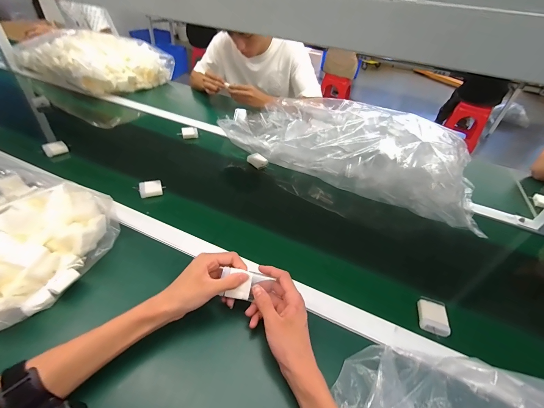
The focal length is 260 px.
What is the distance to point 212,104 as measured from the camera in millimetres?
1173

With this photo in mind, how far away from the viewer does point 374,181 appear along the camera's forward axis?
0.65m

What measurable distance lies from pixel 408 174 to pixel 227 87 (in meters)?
0.70

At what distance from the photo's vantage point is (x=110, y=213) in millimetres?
486

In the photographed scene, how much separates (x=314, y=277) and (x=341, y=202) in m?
0.22

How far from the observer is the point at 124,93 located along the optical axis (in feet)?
3.45

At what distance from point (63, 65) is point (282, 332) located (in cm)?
115.3

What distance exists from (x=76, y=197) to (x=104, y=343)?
26.2cm

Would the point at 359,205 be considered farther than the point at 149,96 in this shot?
No

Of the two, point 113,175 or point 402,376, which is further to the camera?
point 113,175

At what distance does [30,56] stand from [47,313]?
44.38 inches

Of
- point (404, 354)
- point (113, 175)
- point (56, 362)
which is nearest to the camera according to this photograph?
point (56, 362)

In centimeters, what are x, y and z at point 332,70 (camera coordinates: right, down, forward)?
(60.7, -133.0, 260.3)

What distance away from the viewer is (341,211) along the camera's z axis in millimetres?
733

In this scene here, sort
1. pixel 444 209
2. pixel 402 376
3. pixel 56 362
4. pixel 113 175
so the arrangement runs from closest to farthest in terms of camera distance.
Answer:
pixel 56 362, pixel 402 376, pixel 444 209, pixel 113 175

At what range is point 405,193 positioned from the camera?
0.62 metres

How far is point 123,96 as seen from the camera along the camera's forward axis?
3.428ft

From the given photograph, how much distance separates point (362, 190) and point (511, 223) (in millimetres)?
371

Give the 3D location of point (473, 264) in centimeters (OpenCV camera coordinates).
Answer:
(60.1, 18.1, 77.6)

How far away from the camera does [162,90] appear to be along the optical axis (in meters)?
1.15

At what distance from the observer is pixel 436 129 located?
0.74m

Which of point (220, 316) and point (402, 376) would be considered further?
point (220, 316)

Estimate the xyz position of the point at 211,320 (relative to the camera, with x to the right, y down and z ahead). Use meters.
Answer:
(-0.094, 0.181, 0.405)
